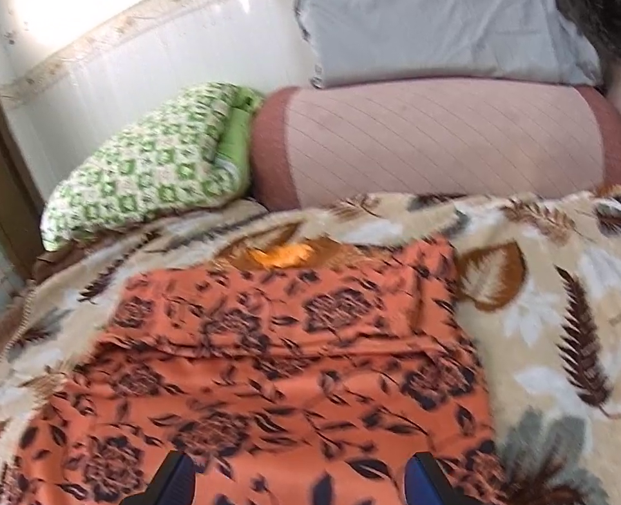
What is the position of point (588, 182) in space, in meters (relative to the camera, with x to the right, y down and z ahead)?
(0.552, -0.178, 0.652)

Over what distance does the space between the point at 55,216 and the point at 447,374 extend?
0.879 meters

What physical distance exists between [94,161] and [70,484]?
2.467 feet

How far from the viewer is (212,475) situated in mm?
271

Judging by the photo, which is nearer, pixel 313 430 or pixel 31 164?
pixel 313 430

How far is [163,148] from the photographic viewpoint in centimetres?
75.2

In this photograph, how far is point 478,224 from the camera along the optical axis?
0.569 m

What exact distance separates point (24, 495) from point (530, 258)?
0.674 meters

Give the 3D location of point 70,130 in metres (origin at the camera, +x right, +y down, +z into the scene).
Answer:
(-0.785, -0.463, 1.125)

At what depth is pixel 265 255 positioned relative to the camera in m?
0.595

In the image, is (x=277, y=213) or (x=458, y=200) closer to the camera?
(x=458, y=200)

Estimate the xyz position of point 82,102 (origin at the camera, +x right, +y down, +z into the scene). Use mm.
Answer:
(-709, -533, 1070)

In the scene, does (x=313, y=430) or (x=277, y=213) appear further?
(x=277, y=213)

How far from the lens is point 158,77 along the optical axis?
1.014m

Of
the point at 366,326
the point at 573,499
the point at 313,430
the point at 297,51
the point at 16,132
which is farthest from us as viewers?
the point at 16,132

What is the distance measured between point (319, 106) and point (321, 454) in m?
0.685

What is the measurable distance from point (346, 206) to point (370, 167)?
0.090 metres

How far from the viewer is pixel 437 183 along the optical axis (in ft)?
2.346

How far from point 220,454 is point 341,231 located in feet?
1.386

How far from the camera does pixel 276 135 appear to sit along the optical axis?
0.789 metres

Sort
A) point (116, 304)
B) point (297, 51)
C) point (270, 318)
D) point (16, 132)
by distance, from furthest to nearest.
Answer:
point (16, 132), point (297, 51), point (116, 304), point (270, 318)

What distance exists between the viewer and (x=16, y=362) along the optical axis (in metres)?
0.517

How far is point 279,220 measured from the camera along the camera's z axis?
73.9 cm
